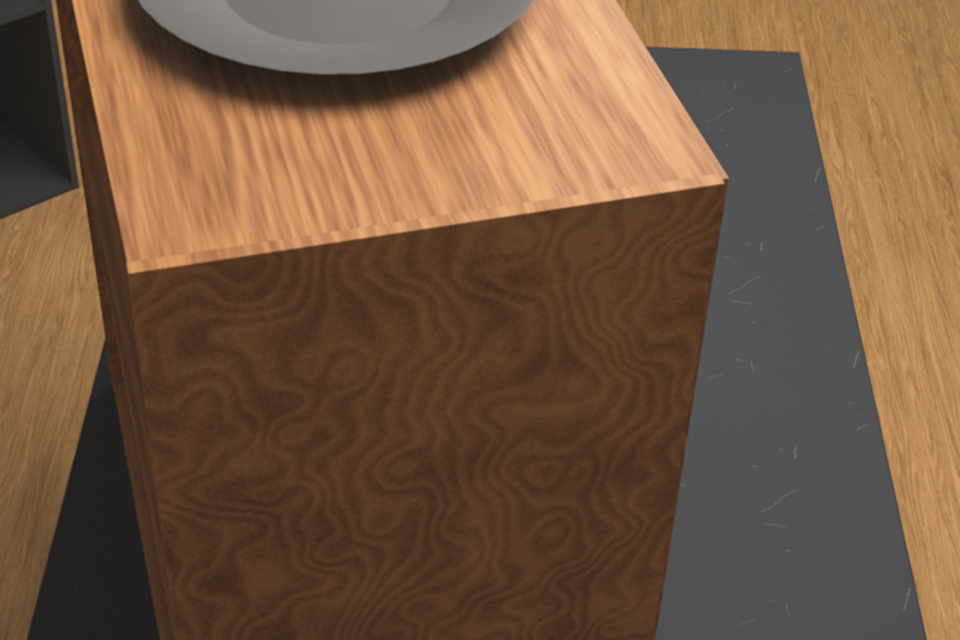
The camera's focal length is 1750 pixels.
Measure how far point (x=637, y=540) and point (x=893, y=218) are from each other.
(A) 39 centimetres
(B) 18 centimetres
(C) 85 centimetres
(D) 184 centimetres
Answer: D
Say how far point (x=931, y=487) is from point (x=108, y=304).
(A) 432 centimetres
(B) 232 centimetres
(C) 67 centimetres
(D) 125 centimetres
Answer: D
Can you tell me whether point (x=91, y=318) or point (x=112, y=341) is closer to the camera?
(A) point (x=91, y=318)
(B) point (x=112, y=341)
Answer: B
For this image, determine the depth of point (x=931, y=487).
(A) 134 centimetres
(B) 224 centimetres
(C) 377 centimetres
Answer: B
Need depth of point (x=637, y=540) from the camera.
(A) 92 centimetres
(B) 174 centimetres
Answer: A
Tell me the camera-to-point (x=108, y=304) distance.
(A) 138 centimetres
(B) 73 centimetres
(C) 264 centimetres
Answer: A
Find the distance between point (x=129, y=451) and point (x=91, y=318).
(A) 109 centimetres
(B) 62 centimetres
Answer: A
